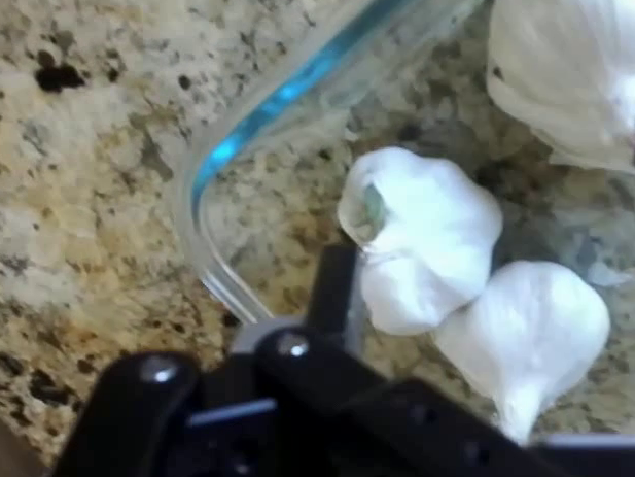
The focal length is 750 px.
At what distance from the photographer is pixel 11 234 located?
0.307 m

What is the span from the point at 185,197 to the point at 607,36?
0.161 meters

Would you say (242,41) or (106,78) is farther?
(106,78)

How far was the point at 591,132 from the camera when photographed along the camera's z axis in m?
0.168

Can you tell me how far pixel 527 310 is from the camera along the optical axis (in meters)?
0.208

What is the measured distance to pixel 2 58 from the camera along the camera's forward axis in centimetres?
27.1

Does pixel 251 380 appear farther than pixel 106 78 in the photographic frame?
No

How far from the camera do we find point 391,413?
92 millimetres

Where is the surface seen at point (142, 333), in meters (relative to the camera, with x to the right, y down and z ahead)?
(-0.067, 0.037, 0.310)

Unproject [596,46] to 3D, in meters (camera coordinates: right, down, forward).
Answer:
(0.062, -0.043, 0.161)

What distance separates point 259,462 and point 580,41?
11.3 centimetres

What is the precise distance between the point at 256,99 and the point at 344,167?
0.035 metres

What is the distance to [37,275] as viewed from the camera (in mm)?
313

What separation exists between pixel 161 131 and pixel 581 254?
0.480ft

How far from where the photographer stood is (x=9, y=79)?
0.899 feet

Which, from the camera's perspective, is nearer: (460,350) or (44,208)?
(460,350)

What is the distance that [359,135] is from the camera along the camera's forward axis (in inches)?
9.48
